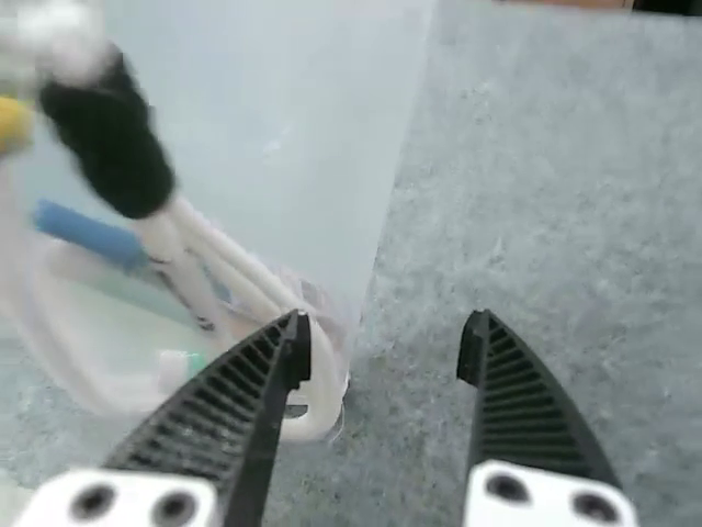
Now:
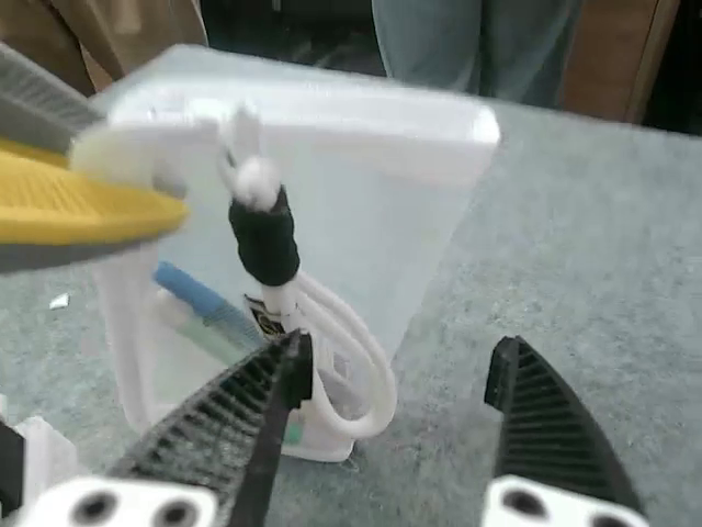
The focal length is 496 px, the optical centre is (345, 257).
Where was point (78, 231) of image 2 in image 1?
out of view
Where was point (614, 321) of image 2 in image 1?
[637, 249]
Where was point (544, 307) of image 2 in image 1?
[554, 241]
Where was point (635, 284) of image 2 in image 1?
[659, 204]
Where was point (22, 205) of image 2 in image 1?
out of view
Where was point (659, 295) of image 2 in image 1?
[688, 214]
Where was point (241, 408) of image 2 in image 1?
on the gripper
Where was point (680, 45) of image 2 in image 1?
out of view
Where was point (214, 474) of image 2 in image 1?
on the gripper
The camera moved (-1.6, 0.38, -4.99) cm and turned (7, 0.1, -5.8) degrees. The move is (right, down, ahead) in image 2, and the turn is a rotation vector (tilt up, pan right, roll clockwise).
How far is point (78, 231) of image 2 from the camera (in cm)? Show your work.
In image 1: out of view, so can't triangulate
Estimated depth ~ 12.4 cm
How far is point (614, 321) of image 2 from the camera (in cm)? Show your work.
In image 1: (637, 249)
Lens distortion: small
Corrected for the turn = (637, 249) rotated by (-7, -0.1, 5.8) degrees = (635, 340)
Shift in x = 635 - 614 = 21 px
Pixels from centre = 635 - 345 = 290 px
Depth = (focal length * move right - pixels from centre * move ahead) / shift = (496 * (-1.6) - 290 * (-4.99)) / 21 = (-793.6 - (-1447.1)) / 21 = 653.5 / 21 = 31.1 cm
